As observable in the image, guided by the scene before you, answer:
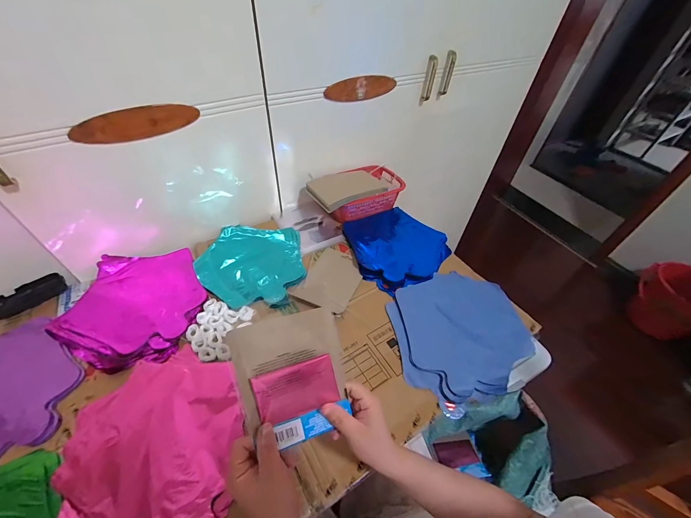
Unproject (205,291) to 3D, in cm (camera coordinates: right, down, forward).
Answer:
(-27.9, 6.5, 58.6)

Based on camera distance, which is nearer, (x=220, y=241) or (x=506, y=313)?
(x=506, y=313)

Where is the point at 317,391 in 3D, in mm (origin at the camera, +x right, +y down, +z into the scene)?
(-32, 153, 340)

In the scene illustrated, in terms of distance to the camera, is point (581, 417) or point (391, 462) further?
point (581, 417)

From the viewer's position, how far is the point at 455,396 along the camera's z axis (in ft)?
1.60

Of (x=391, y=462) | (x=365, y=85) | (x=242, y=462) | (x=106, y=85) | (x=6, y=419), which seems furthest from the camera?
(x=365, y=85)

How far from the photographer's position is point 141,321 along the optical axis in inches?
21.21

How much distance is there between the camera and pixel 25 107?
0.46m

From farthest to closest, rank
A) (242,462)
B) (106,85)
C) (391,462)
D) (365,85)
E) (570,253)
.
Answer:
(570,253)
(365,85)
(106,85)
(391,462)
(242,462)

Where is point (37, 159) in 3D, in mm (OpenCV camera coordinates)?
(-486, -156, 465)

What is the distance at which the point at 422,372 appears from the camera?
0.52m

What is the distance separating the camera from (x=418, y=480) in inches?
13.83

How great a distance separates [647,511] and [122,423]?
117.2cm

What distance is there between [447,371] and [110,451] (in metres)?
0.56

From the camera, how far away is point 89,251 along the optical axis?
59.4 centimetres

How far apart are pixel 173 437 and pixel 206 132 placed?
54.7cm

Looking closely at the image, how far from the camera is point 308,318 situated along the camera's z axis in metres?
0.35

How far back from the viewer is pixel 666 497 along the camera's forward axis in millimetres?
678

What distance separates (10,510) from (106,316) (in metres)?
0.27

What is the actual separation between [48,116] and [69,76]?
0.09 m

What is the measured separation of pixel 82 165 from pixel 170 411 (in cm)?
43.1

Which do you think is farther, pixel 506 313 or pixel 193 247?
pixel 193 247

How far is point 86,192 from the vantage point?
52.1 cm
